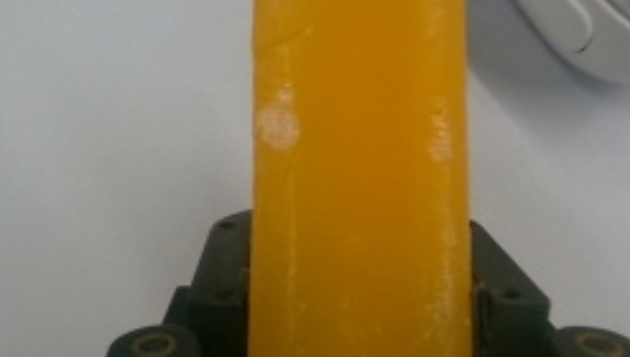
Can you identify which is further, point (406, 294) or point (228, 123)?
point (228, 123)

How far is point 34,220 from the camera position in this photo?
20.3cm

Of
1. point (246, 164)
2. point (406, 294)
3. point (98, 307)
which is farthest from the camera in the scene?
point (246, 164)

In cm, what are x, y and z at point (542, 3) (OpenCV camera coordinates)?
(8.0, -6.1, 20.3)

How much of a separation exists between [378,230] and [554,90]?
187mm

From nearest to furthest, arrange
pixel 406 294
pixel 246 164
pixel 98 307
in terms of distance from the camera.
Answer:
pixel 406 294
pixel 98 307
pixel 246 164

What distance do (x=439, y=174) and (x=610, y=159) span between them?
0.179 m

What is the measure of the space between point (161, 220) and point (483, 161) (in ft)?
0.414

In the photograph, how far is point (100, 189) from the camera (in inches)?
8.21

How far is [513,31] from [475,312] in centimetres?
19.2

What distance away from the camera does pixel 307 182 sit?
0.076m

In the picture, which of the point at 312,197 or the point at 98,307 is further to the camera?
the point at 98,307

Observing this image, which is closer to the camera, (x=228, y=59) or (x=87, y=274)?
(x=87, y=274)

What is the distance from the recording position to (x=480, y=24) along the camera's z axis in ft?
0.792

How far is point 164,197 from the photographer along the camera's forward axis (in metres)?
0.209

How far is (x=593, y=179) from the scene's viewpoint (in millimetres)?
221

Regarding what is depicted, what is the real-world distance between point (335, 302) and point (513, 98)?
0.599 feet

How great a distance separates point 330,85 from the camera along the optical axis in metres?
0.078

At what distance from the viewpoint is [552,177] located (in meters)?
0.221

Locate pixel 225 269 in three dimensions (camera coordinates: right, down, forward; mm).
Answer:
(-14, 14, 86)

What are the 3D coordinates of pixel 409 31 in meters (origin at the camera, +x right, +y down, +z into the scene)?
(0.013, -0.020, 0.079)

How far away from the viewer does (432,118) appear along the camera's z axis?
78 mm
